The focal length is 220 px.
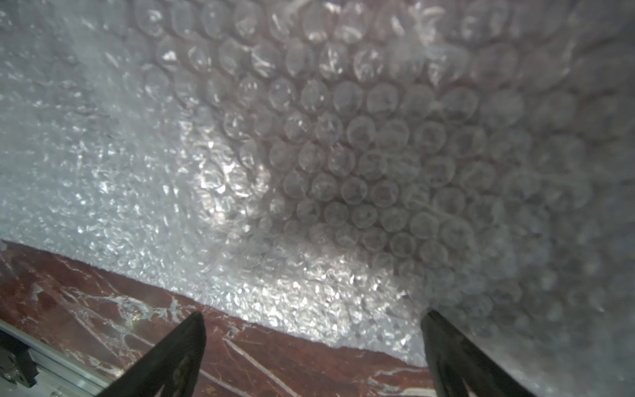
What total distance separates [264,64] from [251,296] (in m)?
0.10

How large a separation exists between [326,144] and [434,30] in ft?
0.14

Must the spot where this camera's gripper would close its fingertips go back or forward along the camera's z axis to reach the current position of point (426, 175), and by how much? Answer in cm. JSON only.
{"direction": "back", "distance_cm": 1.8}

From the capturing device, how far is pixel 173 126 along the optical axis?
0.301ft

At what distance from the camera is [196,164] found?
96mm

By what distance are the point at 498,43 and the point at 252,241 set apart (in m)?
0.11

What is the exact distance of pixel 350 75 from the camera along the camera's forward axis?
0.07m

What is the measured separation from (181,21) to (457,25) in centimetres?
8.7

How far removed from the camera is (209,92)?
0.08m

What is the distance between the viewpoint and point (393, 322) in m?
0.10

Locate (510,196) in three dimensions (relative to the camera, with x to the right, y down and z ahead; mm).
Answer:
(65, 0, 73)

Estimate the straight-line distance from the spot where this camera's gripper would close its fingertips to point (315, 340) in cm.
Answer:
3.5

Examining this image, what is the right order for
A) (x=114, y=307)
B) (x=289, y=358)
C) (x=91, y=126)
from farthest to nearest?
(x=114, y=307), (x=289, y=358), (x=91, y=126)

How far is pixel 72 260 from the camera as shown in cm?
16.0

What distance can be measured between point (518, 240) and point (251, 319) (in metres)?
0.13

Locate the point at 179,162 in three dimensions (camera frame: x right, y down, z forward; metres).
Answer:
(-0.058, -0.013, 0.097)

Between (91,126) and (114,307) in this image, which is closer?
(91,126)

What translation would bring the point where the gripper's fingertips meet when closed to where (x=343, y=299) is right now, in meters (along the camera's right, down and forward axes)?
(0.014, -0.005, 0.009)

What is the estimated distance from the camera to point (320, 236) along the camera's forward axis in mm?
95

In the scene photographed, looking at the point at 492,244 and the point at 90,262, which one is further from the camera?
the point at 90,262

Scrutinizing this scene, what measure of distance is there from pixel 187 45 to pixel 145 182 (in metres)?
0.06

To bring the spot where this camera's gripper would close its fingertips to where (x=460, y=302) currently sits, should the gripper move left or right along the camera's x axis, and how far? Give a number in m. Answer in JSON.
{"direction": "right", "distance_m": 0.059}

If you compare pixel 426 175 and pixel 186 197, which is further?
pixel 186 197

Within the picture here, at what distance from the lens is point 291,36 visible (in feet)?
0.23

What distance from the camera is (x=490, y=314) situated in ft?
0.29

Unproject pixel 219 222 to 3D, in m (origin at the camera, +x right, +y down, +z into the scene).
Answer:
(-0.044, 0.012, 0.105)

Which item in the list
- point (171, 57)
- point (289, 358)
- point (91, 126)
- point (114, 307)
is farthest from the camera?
point (114, 307)
